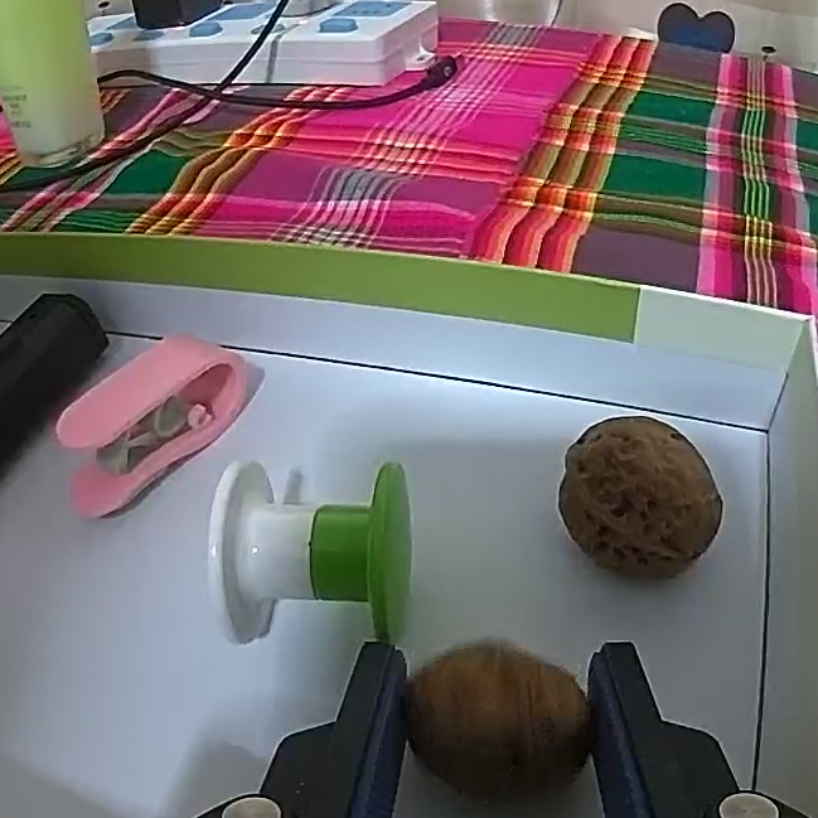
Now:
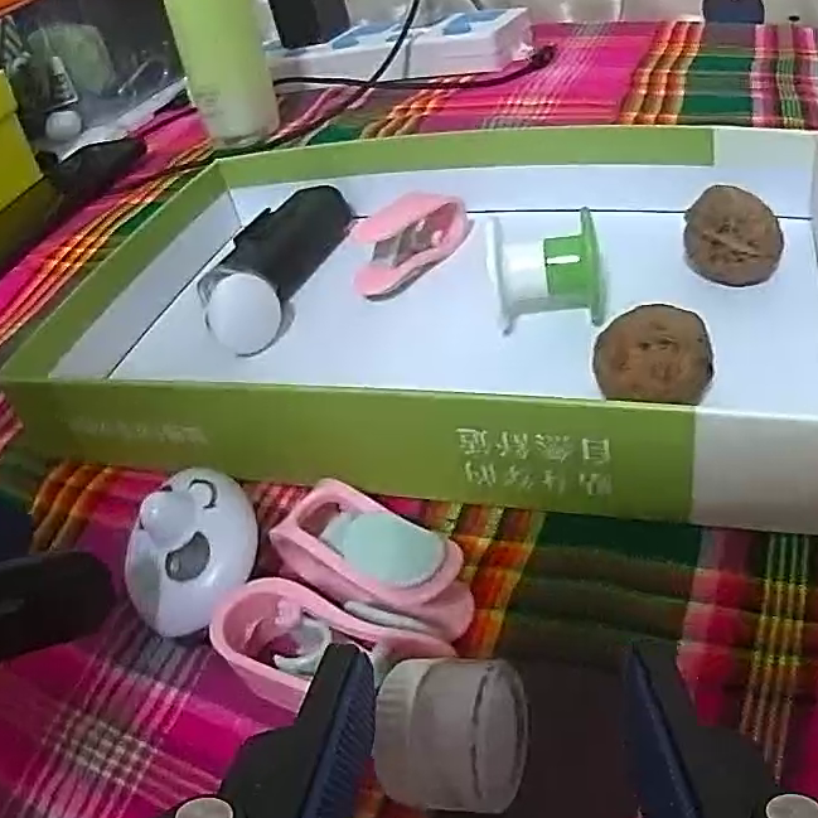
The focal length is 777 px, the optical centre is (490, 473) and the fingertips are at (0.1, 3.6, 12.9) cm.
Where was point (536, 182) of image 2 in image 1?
[361, 327]
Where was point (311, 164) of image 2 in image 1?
[68, 255]
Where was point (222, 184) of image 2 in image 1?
out of view
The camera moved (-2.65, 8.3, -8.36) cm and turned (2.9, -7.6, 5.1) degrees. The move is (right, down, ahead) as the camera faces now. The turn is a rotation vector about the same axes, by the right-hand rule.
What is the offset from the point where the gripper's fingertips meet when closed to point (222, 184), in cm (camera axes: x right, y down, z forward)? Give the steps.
In image 1: out of view, so can't triangulate
Depth ≈ 30.2 cm
Right of the camera ≈ -11.5 cm
Down from the camera ≈ -12.3 cm
Offset = (right, down, depth) − fingertips = (-11.5, -12.3, 30.2) − (0.1, 3.6, 12.9) = (-11.6, -15.9, 17.3) cm
Would the fingertips close on that exact spot? no
